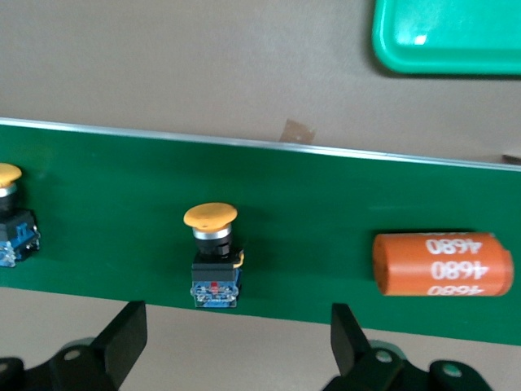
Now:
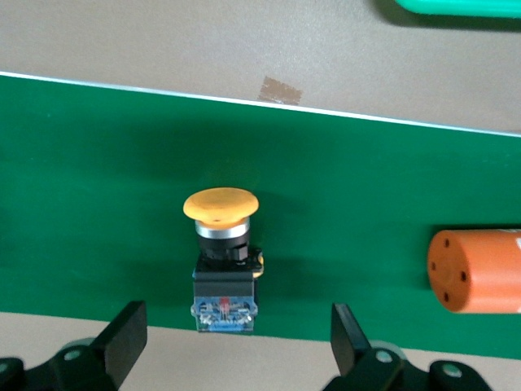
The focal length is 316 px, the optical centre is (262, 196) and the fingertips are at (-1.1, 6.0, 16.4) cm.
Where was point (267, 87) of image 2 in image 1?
[289, 127]
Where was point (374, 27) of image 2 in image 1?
[371, 79]
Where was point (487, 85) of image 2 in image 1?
[466, 121]
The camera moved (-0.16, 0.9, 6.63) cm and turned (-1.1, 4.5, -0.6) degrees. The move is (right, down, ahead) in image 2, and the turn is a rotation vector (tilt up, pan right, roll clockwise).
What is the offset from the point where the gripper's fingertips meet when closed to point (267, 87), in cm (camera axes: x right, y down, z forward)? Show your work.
In image 1: (289, 127)
Lens distortion: small
With the camera's turn undone = (289, 127) rotated by (1.1, -4.5, 0.6) degrees = (265, 121)
Disparity in y = 121 - 87 = 34 px
Pixels from centre = 121 - 196 = -75 px
Depth = (focal length * move down - pixels from centre * move ahead) / disparity = (316 * 0.9 - (-75) * 6.63) / 34 = (284.4 - (-497.25)) / 34 = 781.65 / 34 = 23.0 cm
Right of the camera = (x - centre x) * depth / focal length = (267 - 262) * 23.0 / 316 = 0.4 cm
Down from the camera = (y - centre y) * depth / focal length = (87 - 196) * 23.0 / 316 = -7.9 cm
Offset = (right, down, depth) - fingertips = (0.4, -7.9, 23.0) - (-1.1, 6.0, 16.4) = (1.5, -13.9, 6.6) cm
If I closed now, would that point be between the fingertips? no
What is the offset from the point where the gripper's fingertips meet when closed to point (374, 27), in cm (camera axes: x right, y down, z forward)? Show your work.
In image 1: (371, 79)
Lens distortion: small
With the camera's turn undone = (371, 79) rotated by (1.1, -4.5, 0.6) degrees = (346, 76)
Disparity in y = 76 - 27 = 49 px
Pixels from centre = 76 - 196 = -120 px
Depth = (focal length * move down - pixels from centre * move ahead) / disparity = (316 * 0.9 - (-120) * 6.63) / 49 = (284.4 - (-795.6)) / 49 = 1080 / 49 = 22.0 cm
Right of the camera ~ 7.9 cm
Down from the camera ~ -11.9 cm
Offset = (right, down, depth) - fingertips = (7.9, -11.9, 22.0) - (-1.1, 6.0, 16.4) = (9.0, -17.9, 5.6) cm
If I closed now, would that point be between the fingertips? no
